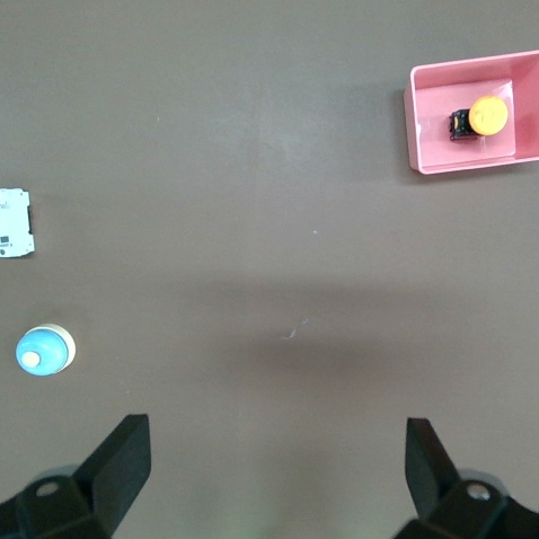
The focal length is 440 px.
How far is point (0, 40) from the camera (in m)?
0.500
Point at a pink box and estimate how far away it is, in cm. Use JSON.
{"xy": [441, 88], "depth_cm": 50.9}
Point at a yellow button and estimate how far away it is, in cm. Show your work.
Location: (489, 111)
Endpoints: (469, 116), (507, 116)
Apparent size = 507 - 469 = 38 px
Real size ≈ 3.9 cm
Distance from the camera = focal length * real size / apparent size = 440 * 3.9 / 38 = 45.2 cm
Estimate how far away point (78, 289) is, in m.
0.551
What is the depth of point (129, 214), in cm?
53.5
